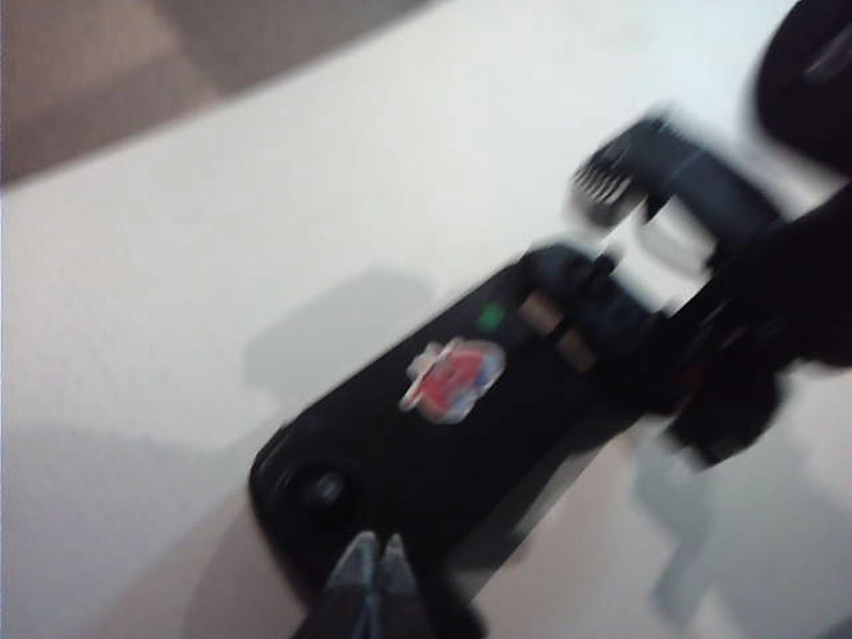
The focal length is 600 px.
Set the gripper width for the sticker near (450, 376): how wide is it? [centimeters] approximately 3.1 centimeters
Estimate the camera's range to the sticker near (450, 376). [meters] approximately 0.267 meters
